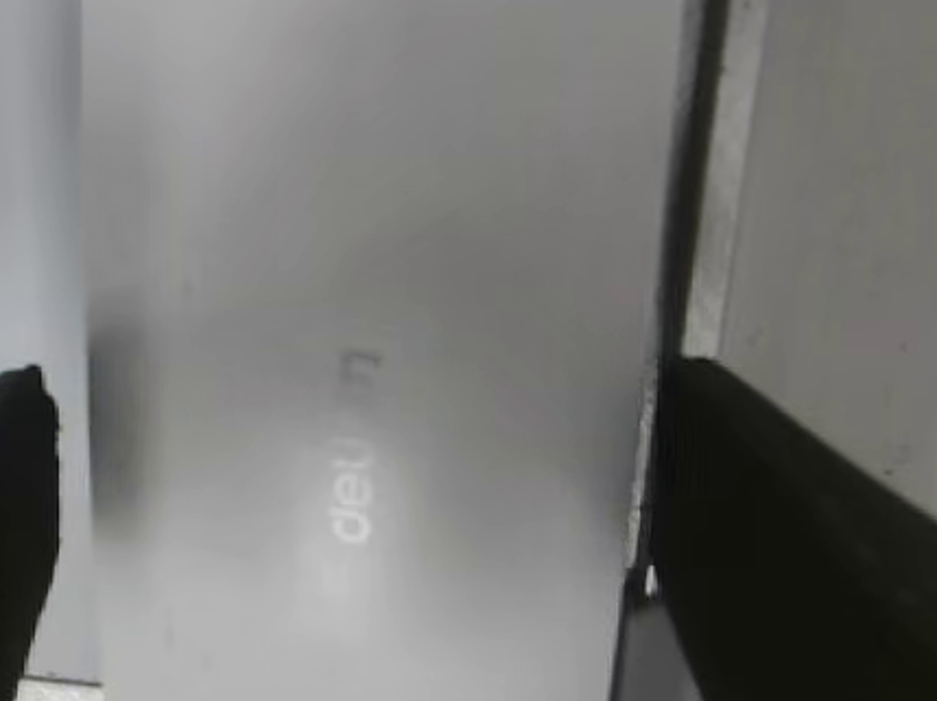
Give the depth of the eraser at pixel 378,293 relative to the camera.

It's roughly 121 mm from the lens.

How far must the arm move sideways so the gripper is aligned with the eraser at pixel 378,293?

Looks like 3 mm to the right.

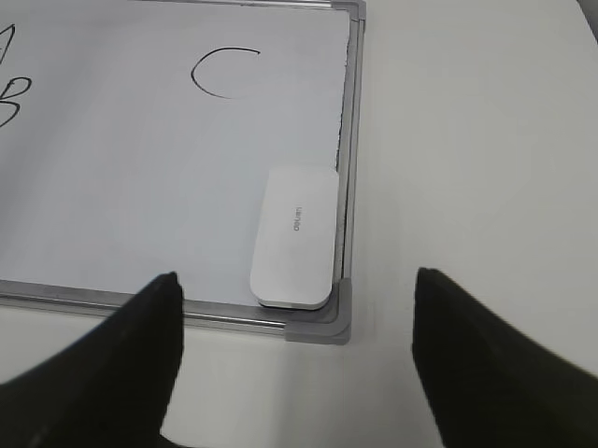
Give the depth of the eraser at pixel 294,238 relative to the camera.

It's roughly 351 mm from the lens.

